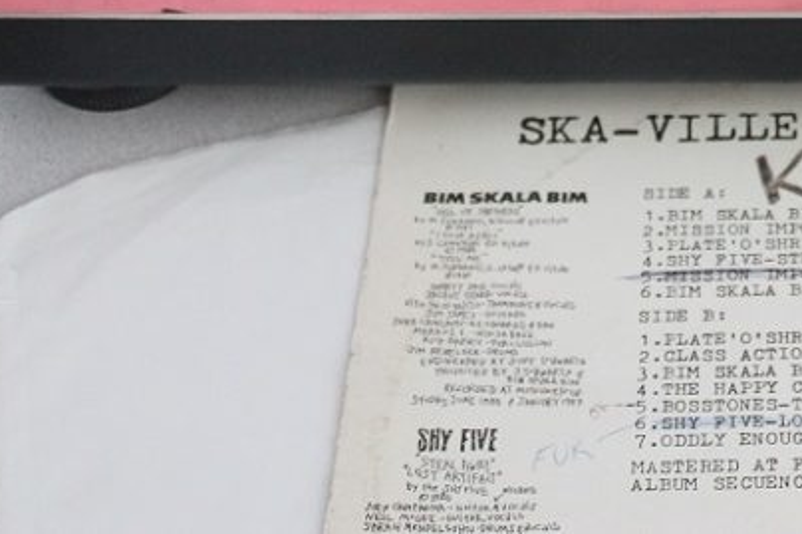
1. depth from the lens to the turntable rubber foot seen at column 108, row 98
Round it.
107 centimetres.
